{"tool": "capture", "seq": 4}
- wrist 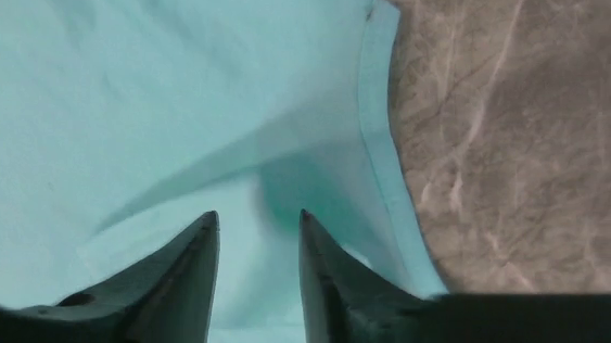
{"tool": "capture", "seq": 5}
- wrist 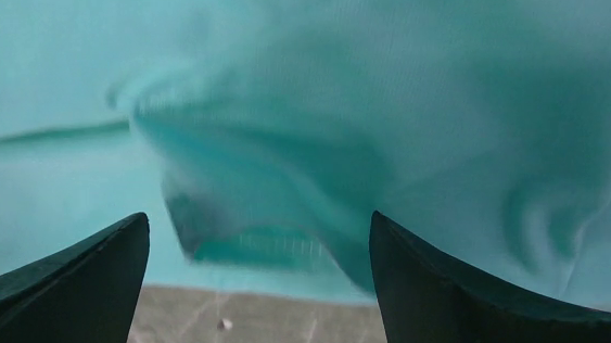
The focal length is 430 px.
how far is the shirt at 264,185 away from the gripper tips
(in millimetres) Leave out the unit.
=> 19
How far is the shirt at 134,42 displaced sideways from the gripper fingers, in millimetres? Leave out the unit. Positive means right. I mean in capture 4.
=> -77
